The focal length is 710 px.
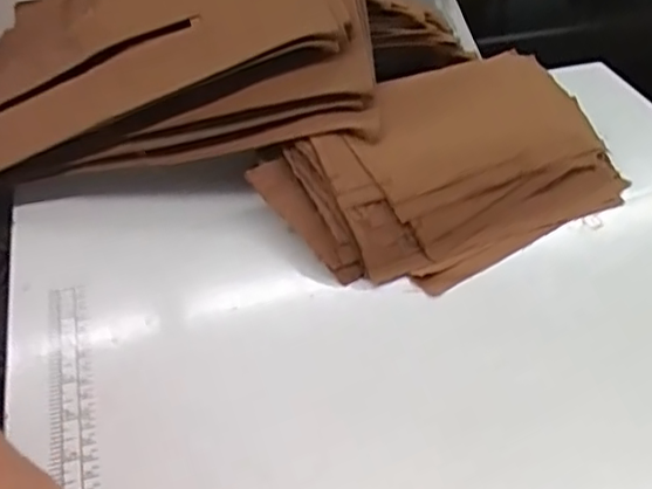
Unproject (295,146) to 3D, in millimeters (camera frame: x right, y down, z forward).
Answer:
(-21, -67, 493)

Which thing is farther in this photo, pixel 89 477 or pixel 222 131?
pixel 222 131

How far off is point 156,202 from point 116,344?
0.345 feet

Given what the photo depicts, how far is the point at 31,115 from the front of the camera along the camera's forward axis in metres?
0.527

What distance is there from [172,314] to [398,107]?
220 millimetres

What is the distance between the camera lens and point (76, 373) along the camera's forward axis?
40.4 centimetres

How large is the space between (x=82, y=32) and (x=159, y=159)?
131 millimetres

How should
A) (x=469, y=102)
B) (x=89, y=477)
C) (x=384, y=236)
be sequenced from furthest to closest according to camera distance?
(x=469, y=102) > (x=384, y=236) > (x=89, y=477)

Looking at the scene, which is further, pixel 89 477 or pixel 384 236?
pixel 384 236

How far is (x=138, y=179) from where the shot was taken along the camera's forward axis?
51.4cm

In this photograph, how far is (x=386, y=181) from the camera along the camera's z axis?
0.475m

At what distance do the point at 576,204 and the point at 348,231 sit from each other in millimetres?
171

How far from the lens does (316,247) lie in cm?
46.6

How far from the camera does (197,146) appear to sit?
19.88 inches

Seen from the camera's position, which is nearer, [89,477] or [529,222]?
[89,477]

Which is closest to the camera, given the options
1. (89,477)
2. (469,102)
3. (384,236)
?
(89,477)

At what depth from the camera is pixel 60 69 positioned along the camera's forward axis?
0.552m

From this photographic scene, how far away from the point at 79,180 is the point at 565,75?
446 mm

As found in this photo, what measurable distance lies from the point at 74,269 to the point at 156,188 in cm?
8.2

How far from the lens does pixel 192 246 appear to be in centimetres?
50.1

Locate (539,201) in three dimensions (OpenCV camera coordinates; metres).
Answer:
(0.152, -0.030, 0.500)

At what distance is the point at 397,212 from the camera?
0.463 metres

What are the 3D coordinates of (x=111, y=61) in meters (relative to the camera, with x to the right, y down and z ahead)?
(-0.154, -0.132, 0.521)
